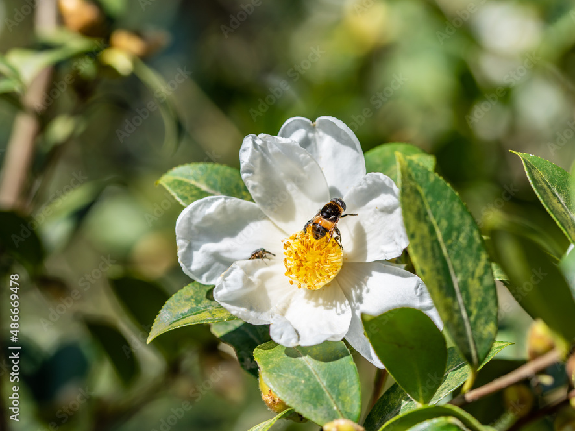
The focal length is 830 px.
will need to grip the white flower, how wide is it
Use cm.
=> 7.6
Looking at the white petal at pixel <284, 304>, how wide is it? Use cm.
=> 2.1
The green leaf at pixel <450, 258>, length end to end? Use cm.
=> 4.9
